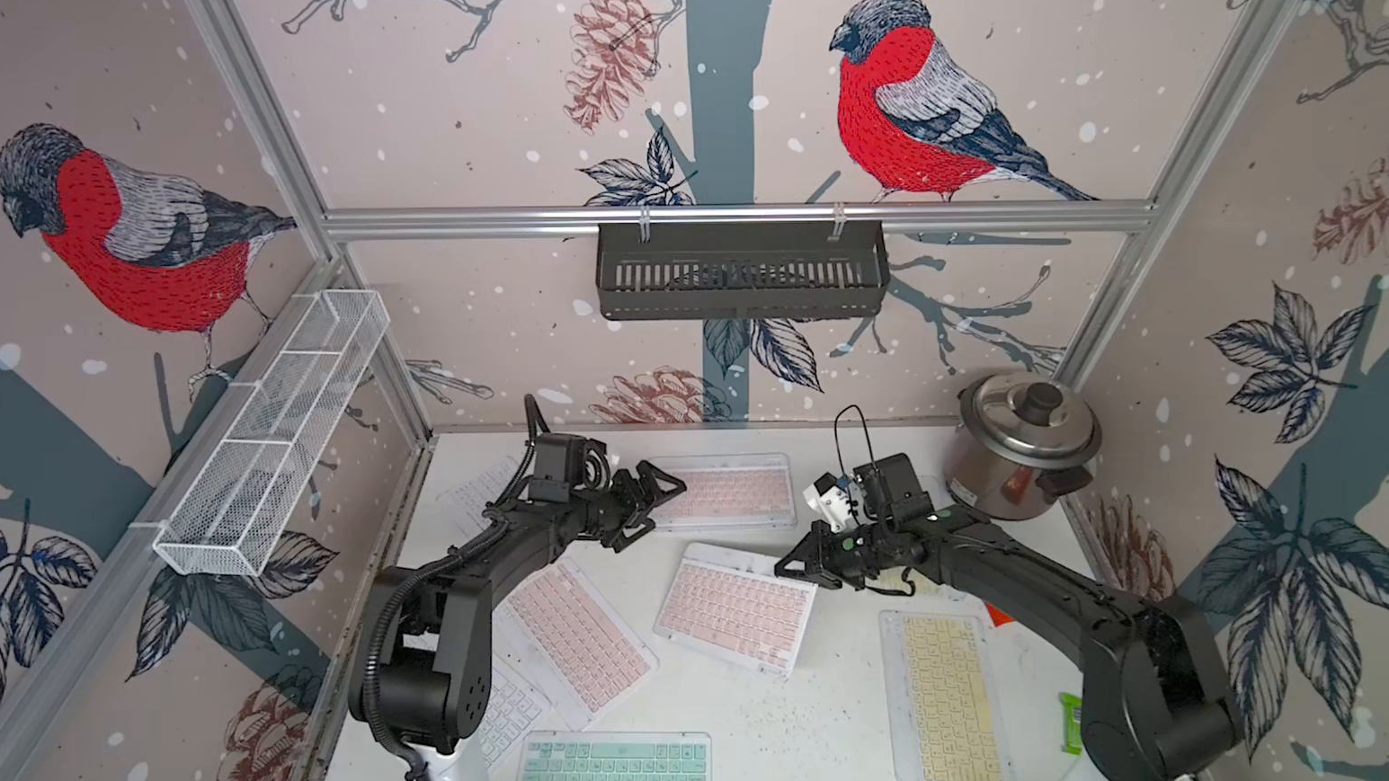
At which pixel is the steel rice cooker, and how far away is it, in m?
(1019, 443), 0.954 m
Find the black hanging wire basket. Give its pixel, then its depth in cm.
(833, 275), 95.2 cm
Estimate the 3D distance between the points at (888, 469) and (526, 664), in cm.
57.6
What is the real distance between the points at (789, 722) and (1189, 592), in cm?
57.3
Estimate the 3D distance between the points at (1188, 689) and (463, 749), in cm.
57.3
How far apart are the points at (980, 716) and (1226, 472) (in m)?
0.435
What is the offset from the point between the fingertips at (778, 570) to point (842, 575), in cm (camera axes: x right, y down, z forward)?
7.0, -0.4, -7.5
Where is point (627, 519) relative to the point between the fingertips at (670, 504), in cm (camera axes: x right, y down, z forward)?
-5.2, 1.7, -9.1
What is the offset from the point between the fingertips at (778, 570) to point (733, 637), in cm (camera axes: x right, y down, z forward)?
-6.0, 9.1, 0.4
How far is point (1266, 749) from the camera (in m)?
0.782
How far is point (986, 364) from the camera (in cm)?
118.0
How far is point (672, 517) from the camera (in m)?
1.084
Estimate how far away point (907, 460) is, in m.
0.734
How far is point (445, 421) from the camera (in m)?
1.269
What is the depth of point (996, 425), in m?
0.965
